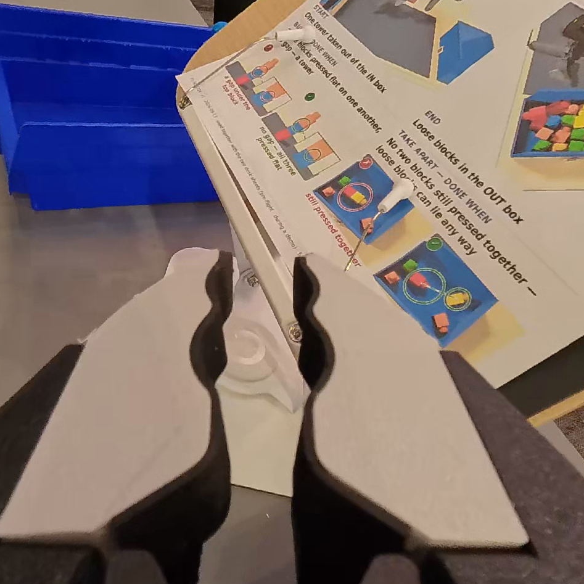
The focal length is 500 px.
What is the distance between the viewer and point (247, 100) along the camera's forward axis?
1.051 ft

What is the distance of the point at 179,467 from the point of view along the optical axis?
0.227 ft

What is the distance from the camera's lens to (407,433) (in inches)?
3.06

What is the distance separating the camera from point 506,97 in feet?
0.827

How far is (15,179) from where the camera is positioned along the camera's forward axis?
41.5 centimetres

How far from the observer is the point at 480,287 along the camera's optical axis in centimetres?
22.0

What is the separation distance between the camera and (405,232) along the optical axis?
246mm

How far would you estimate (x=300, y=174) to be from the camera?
0.280 m

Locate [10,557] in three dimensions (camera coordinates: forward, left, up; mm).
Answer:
(57, 34, -32)

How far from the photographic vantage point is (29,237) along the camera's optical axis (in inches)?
17.13

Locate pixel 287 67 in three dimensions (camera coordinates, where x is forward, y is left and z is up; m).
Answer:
(0.327, 0.004, 0.146)

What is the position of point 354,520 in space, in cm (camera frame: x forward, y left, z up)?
(6.7, -0.8, -3.1)
